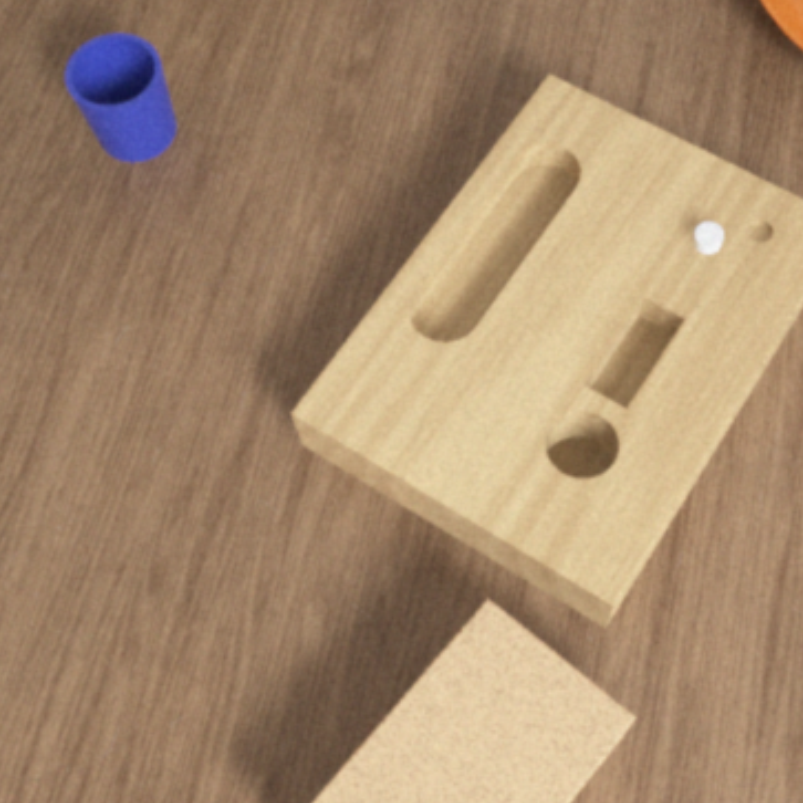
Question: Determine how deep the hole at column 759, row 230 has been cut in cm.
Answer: 0.4 centimetres

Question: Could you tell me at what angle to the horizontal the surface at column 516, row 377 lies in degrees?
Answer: 0 deg

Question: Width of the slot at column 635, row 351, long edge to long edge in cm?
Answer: 2.1 centimetres

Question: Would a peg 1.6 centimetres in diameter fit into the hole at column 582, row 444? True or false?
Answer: true

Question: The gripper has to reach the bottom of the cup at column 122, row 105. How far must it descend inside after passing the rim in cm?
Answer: 3.8 centimetres

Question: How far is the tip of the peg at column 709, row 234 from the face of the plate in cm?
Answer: 0.6 centimetres

